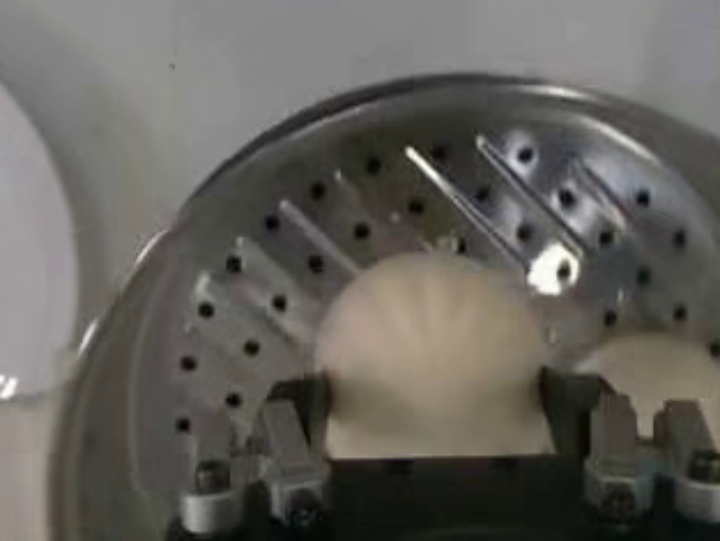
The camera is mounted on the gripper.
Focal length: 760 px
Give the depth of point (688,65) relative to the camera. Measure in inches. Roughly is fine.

about 17 inches

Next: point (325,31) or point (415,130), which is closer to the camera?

point (415,130)

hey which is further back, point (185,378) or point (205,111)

point (205,111)

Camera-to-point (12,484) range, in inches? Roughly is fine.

about 11 inches

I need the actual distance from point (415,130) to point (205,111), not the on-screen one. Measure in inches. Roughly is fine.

about 7 inches

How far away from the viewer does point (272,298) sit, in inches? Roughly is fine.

about 13 inches

